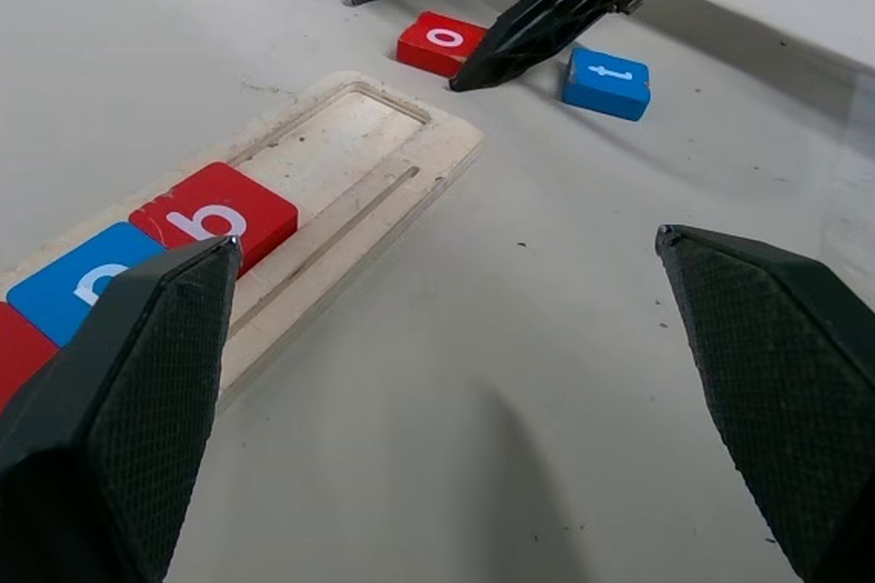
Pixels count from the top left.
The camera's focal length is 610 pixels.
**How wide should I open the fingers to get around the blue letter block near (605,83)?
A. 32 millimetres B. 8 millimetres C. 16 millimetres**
A

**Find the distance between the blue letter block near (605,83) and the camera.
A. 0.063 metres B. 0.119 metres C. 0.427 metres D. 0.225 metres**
D

